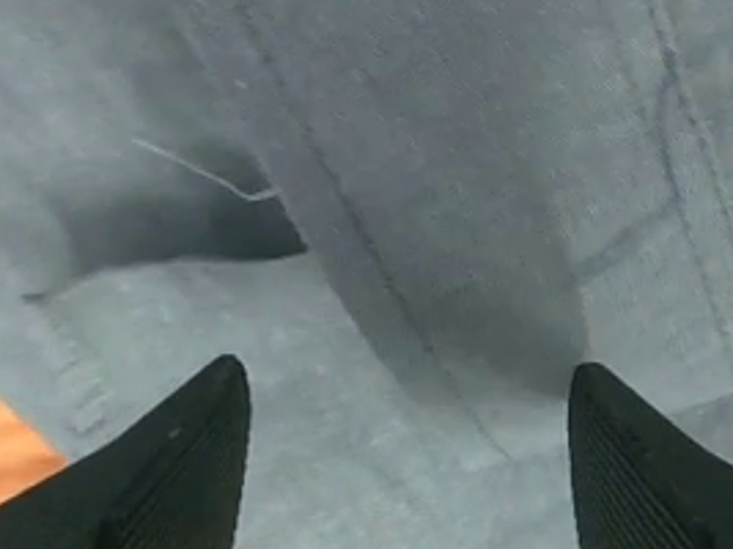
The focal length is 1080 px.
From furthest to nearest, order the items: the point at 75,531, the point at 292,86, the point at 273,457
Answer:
1. the point at 273,457
2. the point at 292,86
3. the point at 75,531

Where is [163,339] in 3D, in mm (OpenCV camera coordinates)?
(-33, 10, 177)

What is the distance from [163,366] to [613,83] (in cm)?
8.8

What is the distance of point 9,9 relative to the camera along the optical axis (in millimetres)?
148

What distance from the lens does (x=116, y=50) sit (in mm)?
148

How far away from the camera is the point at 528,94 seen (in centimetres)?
13.9

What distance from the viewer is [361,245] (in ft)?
0.522

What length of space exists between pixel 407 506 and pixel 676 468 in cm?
9.7

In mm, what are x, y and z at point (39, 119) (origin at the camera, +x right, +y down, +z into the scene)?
(-48, -23, 159)

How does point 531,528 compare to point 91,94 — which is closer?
point 91,94

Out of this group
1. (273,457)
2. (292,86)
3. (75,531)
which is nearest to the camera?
(75,531)

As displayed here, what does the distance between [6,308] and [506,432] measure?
87 mm

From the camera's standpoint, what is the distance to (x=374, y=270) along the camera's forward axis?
0.529 ft

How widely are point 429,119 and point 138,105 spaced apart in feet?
0.138

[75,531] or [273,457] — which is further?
[273,457]

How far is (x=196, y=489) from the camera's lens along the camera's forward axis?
0.380 feet

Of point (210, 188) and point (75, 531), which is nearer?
point (75, 531)

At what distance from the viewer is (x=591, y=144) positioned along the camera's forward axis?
0.144 metres

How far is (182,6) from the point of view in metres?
0.141

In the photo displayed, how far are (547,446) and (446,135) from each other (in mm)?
64

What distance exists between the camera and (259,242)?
6.46 inches

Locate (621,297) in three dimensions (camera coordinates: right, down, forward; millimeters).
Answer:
(38, 3, 159)
